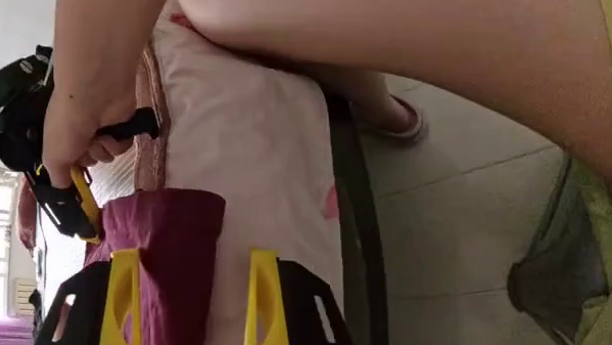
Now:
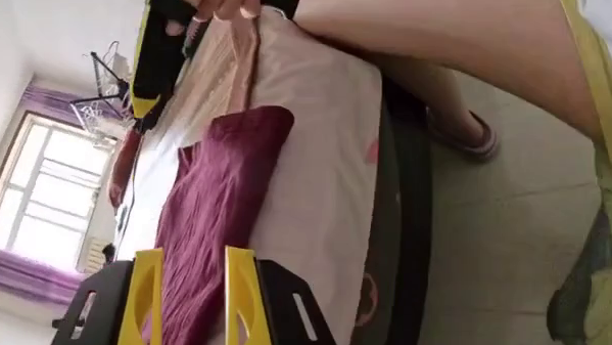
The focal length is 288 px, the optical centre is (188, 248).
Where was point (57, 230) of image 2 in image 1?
out of view
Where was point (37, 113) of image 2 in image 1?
out of view
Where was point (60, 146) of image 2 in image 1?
out of view
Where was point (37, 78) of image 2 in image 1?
out of view
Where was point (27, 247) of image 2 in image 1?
out of view
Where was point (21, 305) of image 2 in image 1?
out of view
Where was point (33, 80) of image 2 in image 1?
out of view
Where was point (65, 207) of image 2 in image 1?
out of view
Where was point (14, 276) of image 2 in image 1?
out of view
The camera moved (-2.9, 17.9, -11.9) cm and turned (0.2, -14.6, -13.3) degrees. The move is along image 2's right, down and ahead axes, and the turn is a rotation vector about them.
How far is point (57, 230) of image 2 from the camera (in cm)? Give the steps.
Match in image 1: out of view, so can't triangulate
Depth ≈ 532.1 cm
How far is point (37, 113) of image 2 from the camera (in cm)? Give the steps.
Match in image 1: out of view, so can't triangulate
Depth ≈ 477.3 cm
